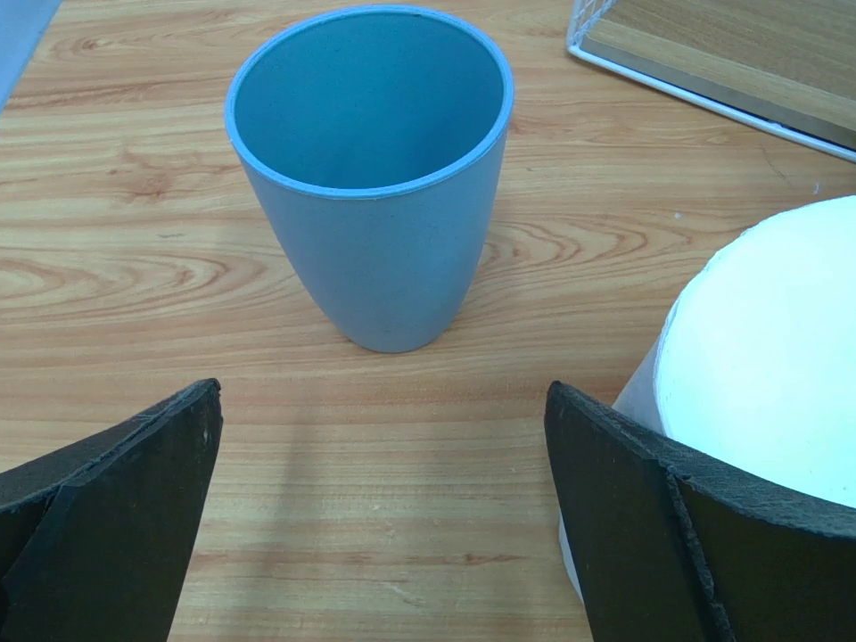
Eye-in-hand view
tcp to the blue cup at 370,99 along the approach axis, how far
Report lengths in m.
0.104 metres
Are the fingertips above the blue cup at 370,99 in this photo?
no
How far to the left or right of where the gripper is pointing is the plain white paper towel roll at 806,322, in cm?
right 8.4 centimetres
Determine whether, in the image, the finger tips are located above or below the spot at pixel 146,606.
above
